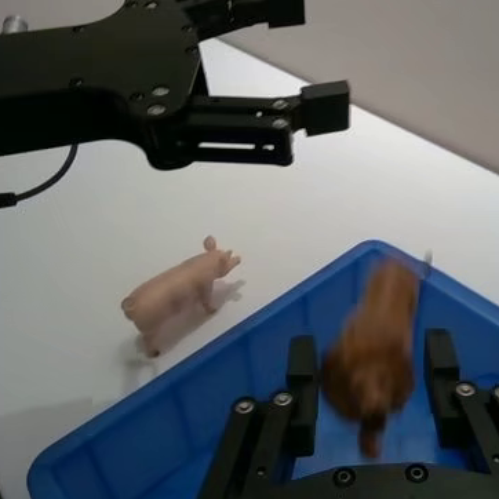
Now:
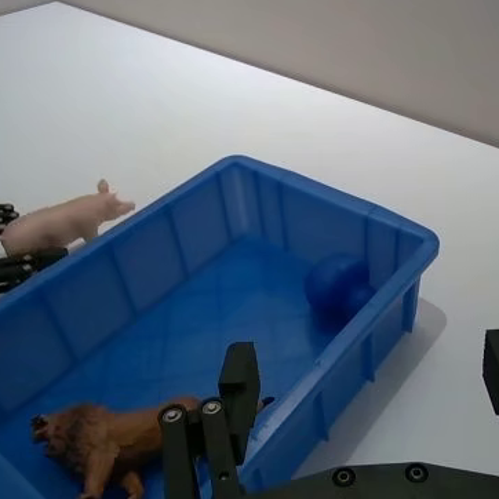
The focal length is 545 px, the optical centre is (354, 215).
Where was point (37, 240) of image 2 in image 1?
[164, 306]
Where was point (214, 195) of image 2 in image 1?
[349, 285]
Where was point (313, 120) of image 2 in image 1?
[437, 188]
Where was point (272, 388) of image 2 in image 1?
out of view
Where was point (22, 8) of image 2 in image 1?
hidden
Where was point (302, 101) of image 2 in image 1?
[425, 163]
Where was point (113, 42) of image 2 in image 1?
[234, 73]
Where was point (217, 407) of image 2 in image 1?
on the gripper
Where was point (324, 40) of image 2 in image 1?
[457, 103]
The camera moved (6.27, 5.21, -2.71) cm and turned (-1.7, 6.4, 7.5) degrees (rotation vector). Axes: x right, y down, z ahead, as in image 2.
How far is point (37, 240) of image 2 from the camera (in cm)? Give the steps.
Same point in image 1: (164, 306)
Lens distortion: small
Corrected for the turn = (164, 306) rotated by (1.7, -6.4, -7.5) degrees = (107, 322)
Parallax in y = 322 − 240 = 82 px
Pixels from centre = 322 − 215 = 107 px
Depth = (focal length × move down − pixels from centre × move ahead) ÷ parallax = (545 × 5.21 − 107 × (-2.71)) ÷ 82 = (2839.45 − (-289.97)) ÷ 82 = 3129.42 ÷ 82 = 38.2 cm
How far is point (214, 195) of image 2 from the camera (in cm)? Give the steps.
Same point in image 1: (349, 285)
Lens distortion: small
Corrected for the turn = (349, 285) rotated by (1.7, -6.4, -7.5) degrees = (296, 273)
Parallax in x = 296 − 214 = 82 px
Pixels from centre = 296 − 354 = -58 px
Depth = (focal length × move right − pixels from centre × move ahead) ÷ parallax = (545 × 6.27 − (-58) × (-2.71)) ÷ 82 = (3417.15 − 157.18) ÷ 82 = 3259.97 ÷ 82 = 39.8 cm
